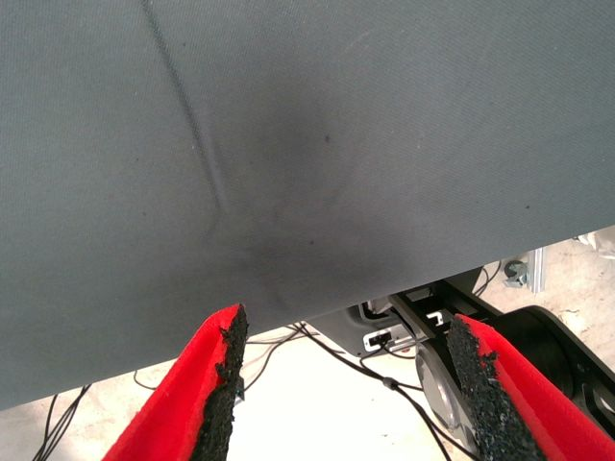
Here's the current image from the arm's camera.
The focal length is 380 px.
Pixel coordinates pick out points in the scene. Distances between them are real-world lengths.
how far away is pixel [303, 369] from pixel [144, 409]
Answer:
around 140.5 cm
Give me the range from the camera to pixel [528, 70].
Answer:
around 15.5 cm
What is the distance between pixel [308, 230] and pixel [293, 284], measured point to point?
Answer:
around 2.9 cm
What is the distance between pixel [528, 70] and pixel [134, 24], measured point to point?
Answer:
around 15.3 cm
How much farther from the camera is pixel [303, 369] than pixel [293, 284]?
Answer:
around 121.0 cm
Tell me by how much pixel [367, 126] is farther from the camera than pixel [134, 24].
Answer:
around 3.0 cm
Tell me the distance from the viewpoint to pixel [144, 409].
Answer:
around 6.5 cm
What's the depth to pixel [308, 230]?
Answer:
around 16.8 cm
